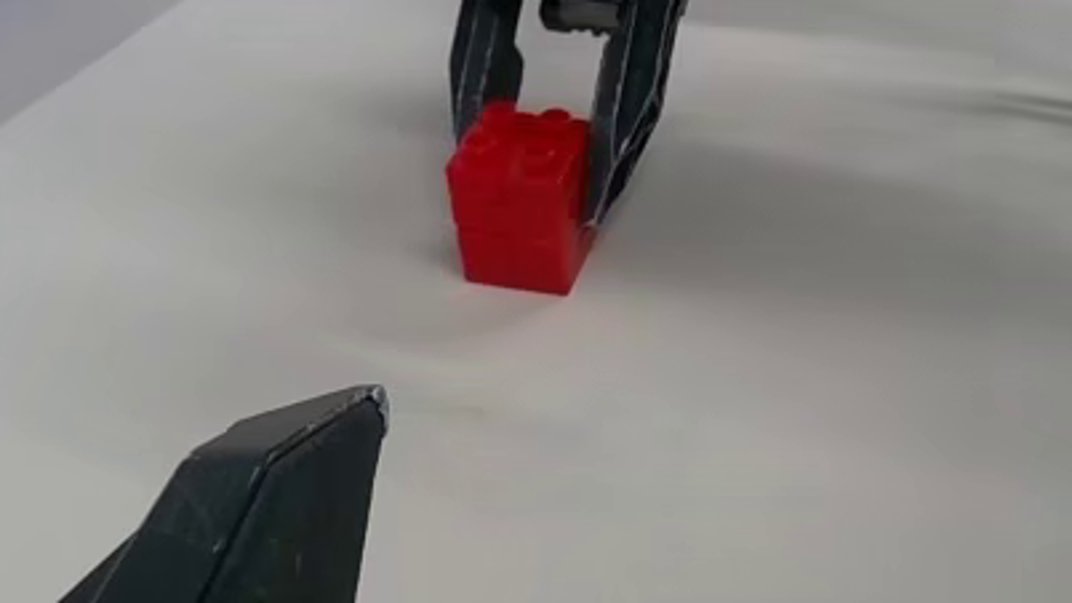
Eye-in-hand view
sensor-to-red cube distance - 10.7 in
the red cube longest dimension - 2.0 in
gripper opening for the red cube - 1.4 in
